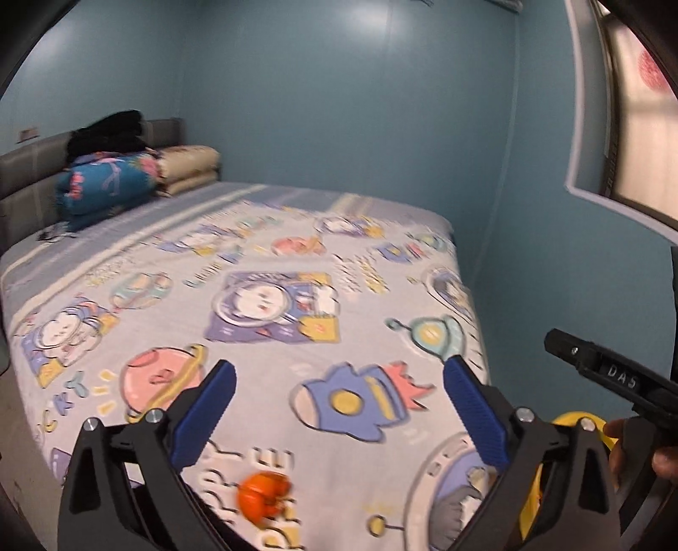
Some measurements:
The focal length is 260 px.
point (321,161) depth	1.617 metres.
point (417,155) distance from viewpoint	1.427 metres.
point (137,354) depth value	0.348 metres.
